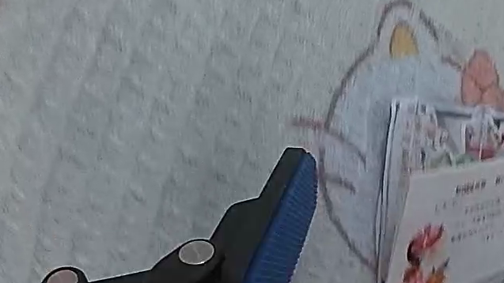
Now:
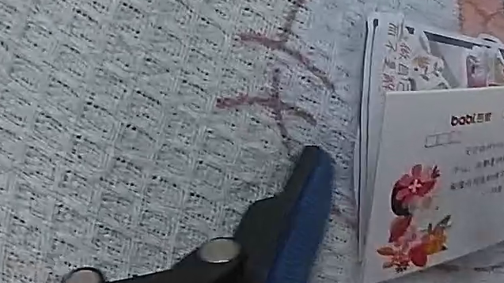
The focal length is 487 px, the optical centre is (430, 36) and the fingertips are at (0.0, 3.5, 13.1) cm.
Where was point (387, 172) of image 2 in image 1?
[404, 231]
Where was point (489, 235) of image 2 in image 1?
[478, 273]
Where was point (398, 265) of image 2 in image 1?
out of view
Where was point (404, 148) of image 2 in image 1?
[421, 213]
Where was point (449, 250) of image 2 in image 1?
out of view
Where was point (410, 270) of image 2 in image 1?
out of view
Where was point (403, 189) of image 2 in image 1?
[417, 243]
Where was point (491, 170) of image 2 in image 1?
[483, 223]
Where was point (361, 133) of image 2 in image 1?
[382, 194]
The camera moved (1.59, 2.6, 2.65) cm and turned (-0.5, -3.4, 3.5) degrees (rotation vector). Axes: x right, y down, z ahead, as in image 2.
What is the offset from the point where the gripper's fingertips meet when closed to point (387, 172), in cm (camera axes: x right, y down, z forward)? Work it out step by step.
Same point in image 1: (404, 231)
Lens distortion: large, but it mostly cancels out here
Without the rotation = (404, 231) rotated by (0.5, 3.4, -3.5) degrees = (445, 226)
Disparity in x = 445 - 387 = 58 px
Pixels from centre = 445 - 430 = 15 px
Depth = (focal length * move right - pixels from centre * move ahead) / disparity = (487 * 1.59 - 15 * 2.65) / 58 = (774.33 - 39.75) / 58 = 734.58 / 58 = 12.7 cm
Right of the camera: about -1.2 cm
Down from the camera: about 3.7 cm
Offset = (right, down, depth) - fingertips = (-1.2, 3.7, 12.7) - (0.0, 3.5, 13.1) = (-1.2, 0.2, -0.4) cm
If I closed now, would that point be between the fingertips? yes
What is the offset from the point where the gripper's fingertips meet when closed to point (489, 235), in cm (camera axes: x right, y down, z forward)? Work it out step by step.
Same point in image 1: (478, 273)
Lens distortion: too large to triangulate
Depth by eye: about 14.8 cm
Right of the camera: about 1.9 cm
Down from the camera: about 6.5 cm
Offset = (right, down, depth) - fingertips = (1.9, 6.5, 14.8) - (0.0, 3.5, 13.1) = (1.9, 3.0, 1.7) cm
If I closed now, would that point be between the fingertips? no
